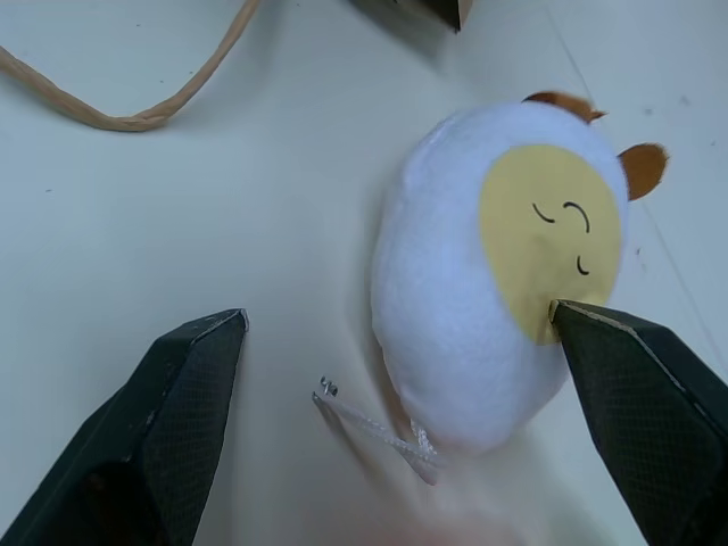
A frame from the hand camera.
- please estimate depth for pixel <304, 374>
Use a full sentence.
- The z-distance from the camera to pixel <304, 374> is 10.9 cm.
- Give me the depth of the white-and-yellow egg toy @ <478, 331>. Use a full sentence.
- From the viewpoint of this photo, the white-and-yellow egg toy @ <478, 331> is 9.5 cm away.
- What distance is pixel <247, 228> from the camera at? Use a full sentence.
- Along the camera's viewing axis, pixel <247, 228> is 11.4 cm out.
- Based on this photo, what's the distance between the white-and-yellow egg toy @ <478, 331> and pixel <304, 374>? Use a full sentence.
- Pixel <304, 374> lies at a distance from the white-and-yellow egg toy @ <478, 331> of about 4.3 cm.
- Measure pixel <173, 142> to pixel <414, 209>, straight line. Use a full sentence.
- The segment joining pixel <173, 142> and pixel <414, 209> has a length of 6.2 cm.
